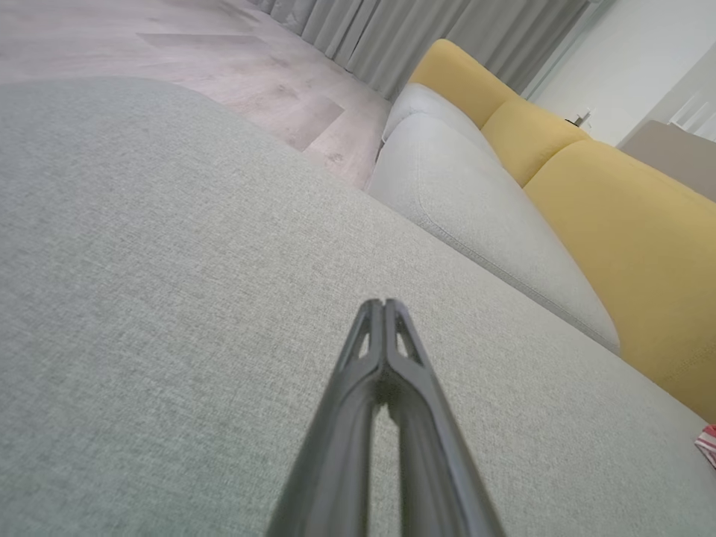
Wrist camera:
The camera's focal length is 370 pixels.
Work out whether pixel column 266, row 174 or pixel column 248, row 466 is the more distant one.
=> pixel column 266, row 174
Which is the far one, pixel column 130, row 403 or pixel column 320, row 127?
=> pixel column 320, row 127
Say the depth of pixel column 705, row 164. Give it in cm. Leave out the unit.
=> 118.5
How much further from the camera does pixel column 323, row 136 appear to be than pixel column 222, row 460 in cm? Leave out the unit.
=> 153.5
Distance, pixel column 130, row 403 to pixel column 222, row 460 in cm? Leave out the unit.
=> 4.0
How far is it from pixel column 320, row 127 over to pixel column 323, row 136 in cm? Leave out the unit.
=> 11.1
